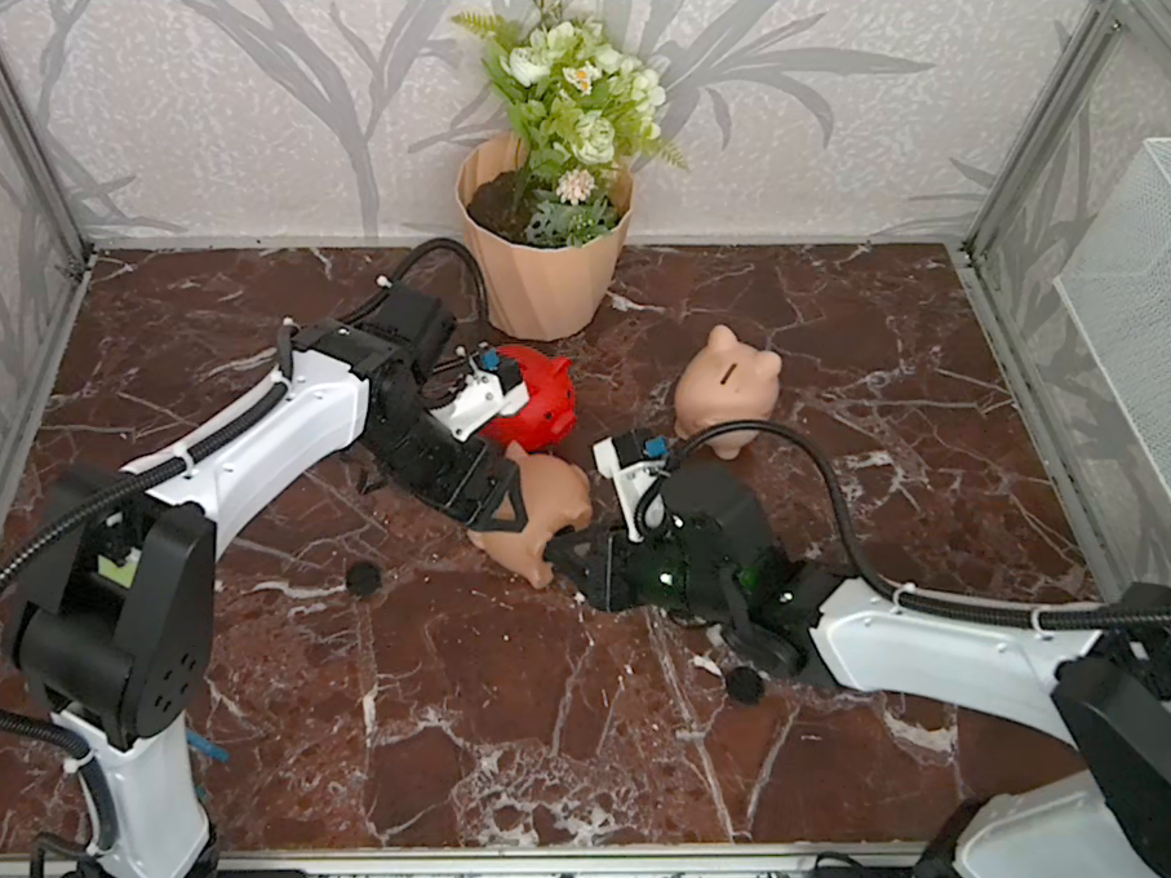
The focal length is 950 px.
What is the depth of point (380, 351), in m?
0.67
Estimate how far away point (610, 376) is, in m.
1.10
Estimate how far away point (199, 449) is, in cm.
53.1
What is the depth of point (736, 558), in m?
0.68
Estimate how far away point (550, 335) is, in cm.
111.7
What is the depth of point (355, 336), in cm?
68.6
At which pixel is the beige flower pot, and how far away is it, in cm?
(548, 248), 98.0 cm
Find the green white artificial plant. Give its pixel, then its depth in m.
(579, 136), 0.940 m
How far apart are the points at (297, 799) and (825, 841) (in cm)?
44.5
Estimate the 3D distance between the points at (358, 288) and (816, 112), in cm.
59.3
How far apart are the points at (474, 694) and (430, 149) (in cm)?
62.9
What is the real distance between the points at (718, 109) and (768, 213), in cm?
18.9
